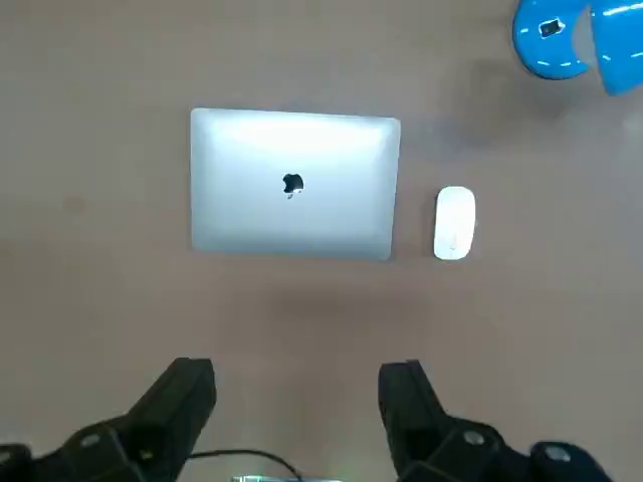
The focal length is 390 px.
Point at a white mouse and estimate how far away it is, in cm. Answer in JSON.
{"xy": [454, 224], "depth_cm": 58.5}
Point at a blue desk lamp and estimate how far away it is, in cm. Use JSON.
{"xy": [548, 41], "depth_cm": 53.6}
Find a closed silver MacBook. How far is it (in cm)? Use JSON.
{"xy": [293, 183], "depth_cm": 57.5}
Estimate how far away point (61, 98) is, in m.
0.56
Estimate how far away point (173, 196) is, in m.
0.58
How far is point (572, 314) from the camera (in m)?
0.63
